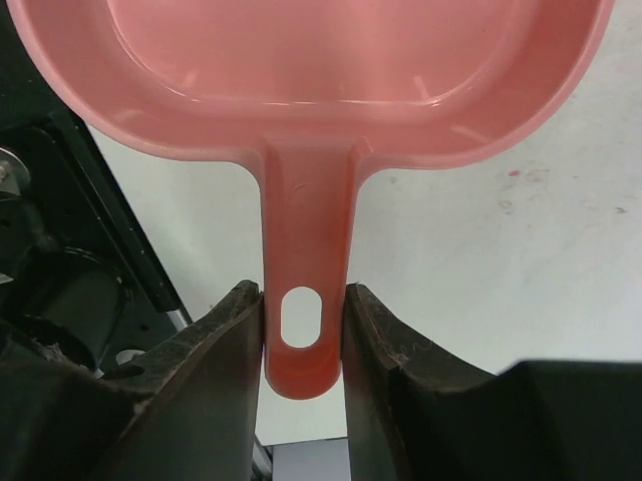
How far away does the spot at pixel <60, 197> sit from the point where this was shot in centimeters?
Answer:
Along the camera's viewing axis, the spot at pixel <60, 197> is 23.8 centimetres out.
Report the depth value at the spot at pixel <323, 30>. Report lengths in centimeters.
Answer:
In this image, the depth of the spot at pixel <323, 30> is roughly 12.8 centimetres.
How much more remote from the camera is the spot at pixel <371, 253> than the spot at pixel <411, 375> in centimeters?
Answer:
From the viewpoint, the spot at pixel <371, 253> is farther than the spot at pixel <411, 375> by approximately 20.4 centimetres.
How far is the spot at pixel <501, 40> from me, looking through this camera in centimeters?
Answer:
From where the picture was taken, the spot at pixel <501, 40> is about 12.9 centimetres away.
